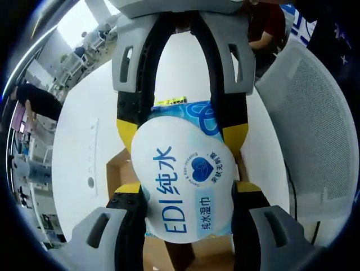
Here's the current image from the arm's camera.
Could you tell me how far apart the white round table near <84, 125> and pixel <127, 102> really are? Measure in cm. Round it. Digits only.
51
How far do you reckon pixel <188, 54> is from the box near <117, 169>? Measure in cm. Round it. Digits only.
47
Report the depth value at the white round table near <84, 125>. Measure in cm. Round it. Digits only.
39
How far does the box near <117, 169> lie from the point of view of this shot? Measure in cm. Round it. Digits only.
27
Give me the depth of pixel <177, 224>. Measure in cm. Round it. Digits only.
7
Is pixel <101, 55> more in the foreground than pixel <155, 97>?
No
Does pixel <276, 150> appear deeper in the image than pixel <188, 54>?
No
